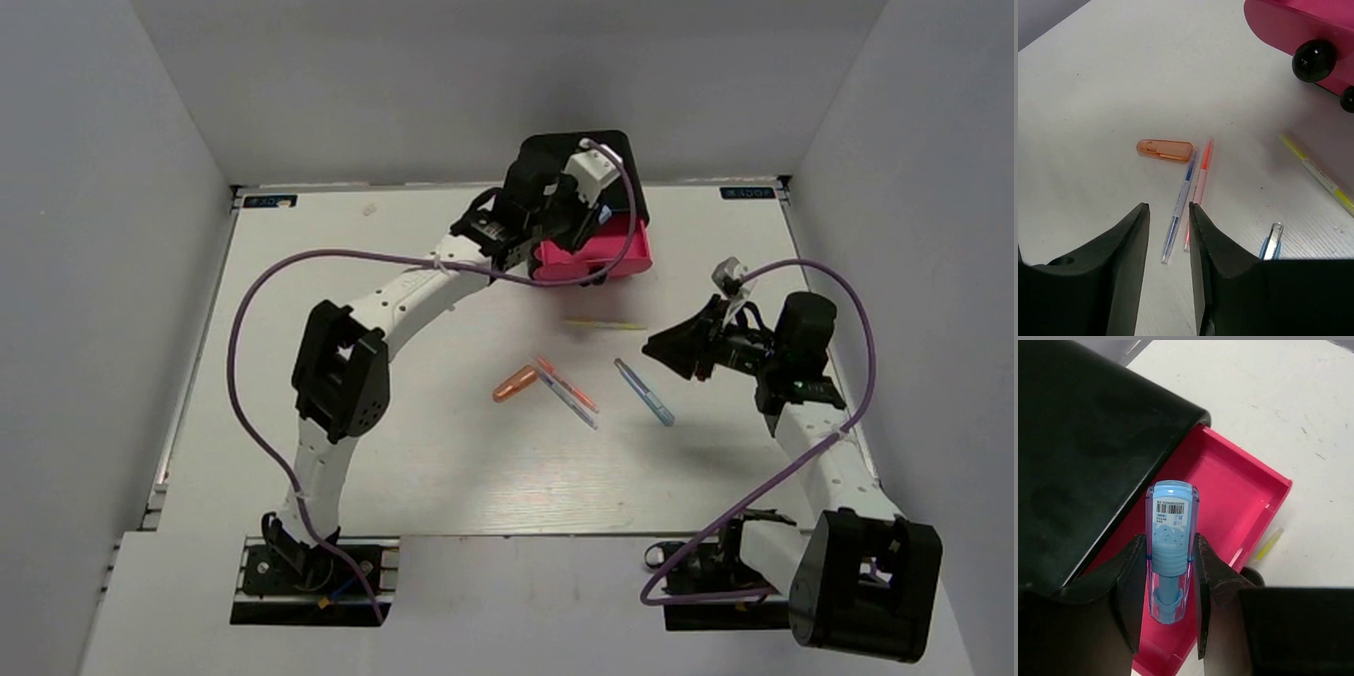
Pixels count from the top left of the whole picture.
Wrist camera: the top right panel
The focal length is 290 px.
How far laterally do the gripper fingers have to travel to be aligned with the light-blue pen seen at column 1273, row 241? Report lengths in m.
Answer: right: 0.101
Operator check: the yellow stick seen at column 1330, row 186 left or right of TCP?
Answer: right
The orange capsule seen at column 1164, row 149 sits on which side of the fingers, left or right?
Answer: left
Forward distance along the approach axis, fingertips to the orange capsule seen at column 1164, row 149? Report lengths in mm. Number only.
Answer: 190
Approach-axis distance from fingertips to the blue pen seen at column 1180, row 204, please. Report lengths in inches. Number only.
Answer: 4.4
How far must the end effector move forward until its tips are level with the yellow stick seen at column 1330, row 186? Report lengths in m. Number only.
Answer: 0.102
